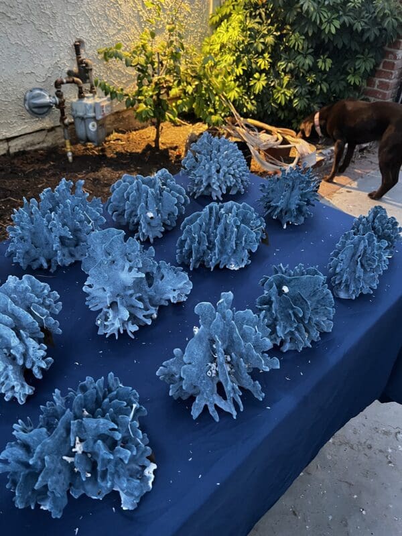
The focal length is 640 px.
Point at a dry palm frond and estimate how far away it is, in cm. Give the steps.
Pixel: (268, 141)
Edges: (226, 122), (314, 163)
Span in pixels = sqrt((314 - 226)**2 + (163 - 122)**2) = 97 px
True span ~ 44.5 cm
Depth = focal length * true span / span in pixels = 640 * 44.5 / 97 = 293.6 cm
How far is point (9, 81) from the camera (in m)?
2.604
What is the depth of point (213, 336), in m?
1.435
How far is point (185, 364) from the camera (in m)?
1.444
